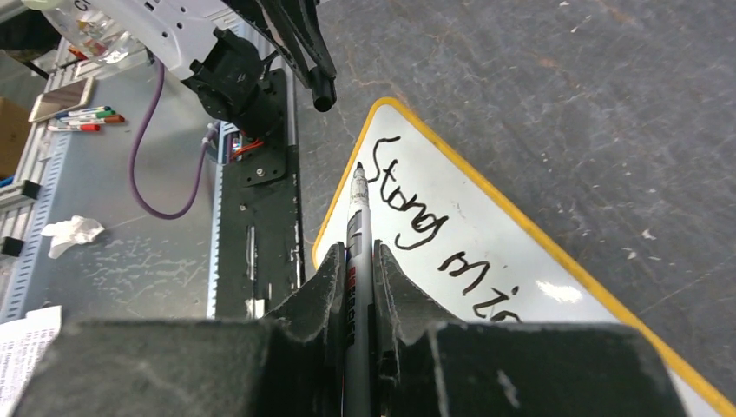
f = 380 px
Looking from the camera, how much further away is the spot at [193, 261] than the spot at [699, 103], in centimeters? It's 11.9 cm farther away.
Looking from the camera, how much further away is the spot at [154, 244] than the spot at [231, 111], in centimeters? It's 7.1 cm farther away.
The spot at [277, 117] is how far from the camera, in centimeters? It's roughly 53.1 cm from the lens.
